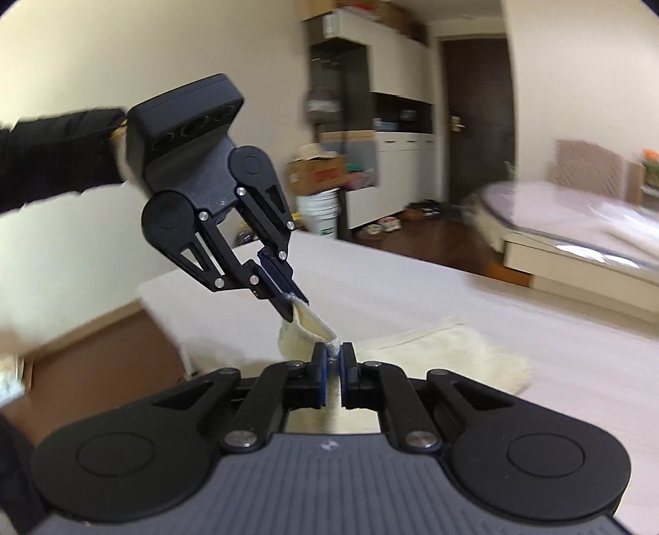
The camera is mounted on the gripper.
* **farthest of the towel @ [445, 350] and the spot at [532, 222]:** The spot at [532, 222]
* **farthest of the spot at [295, 398] and the bed @ [577, 230]:** The bed @ [577, 230]
* **farthest of the spot at [568, 187] and the spot at [259, 357]:** The spot at [568, 187]
* **farthest of the spot at [208, 430] and the spot at [506, 124]:** The spot at [506, 124]
* **depth reading for the spot at [443, 70]:** 265 cm
